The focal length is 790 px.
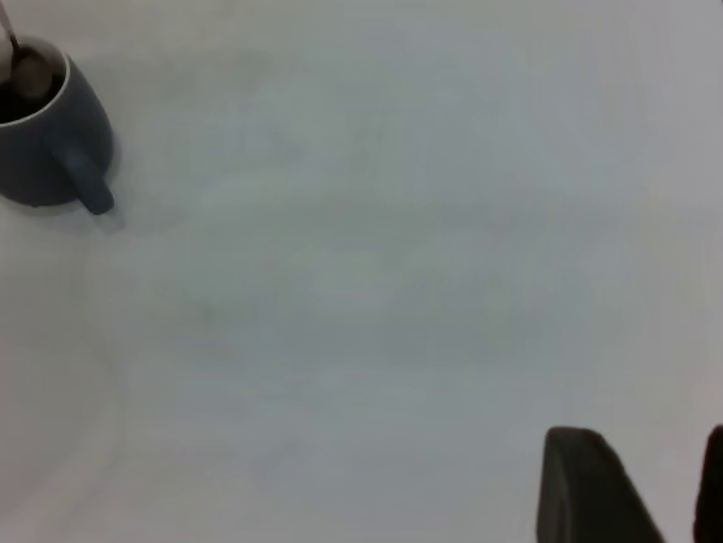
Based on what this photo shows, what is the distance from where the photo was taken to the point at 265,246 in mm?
540

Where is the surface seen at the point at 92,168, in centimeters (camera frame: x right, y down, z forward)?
(-17.9, -6.9, 52.5)

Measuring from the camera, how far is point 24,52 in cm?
52.9

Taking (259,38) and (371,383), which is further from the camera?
(259,38)

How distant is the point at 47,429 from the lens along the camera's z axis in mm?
475

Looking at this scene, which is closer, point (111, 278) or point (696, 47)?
point (111, 278)

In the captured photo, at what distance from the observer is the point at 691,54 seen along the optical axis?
0.634 meters

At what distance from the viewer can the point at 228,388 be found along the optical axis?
49.1 cm

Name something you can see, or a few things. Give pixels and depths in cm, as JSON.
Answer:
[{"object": "cup", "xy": [37, 142], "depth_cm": 50.3}]

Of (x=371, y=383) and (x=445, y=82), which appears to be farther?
(x=445, y=82)

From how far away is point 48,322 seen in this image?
50.9 cm

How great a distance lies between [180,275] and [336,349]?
0.387 feet

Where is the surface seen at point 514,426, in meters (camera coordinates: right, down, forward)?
(0.092, 0.094, 0.484)

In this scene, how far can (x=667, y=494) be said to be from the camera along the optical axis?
0.468 m

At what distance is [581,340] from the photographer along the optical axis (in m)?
0.513

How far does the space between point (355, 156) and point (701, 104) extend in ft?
0.870

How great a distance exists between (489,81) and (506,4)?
8.4 centimetres

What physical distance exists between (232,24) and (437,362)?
0.329m
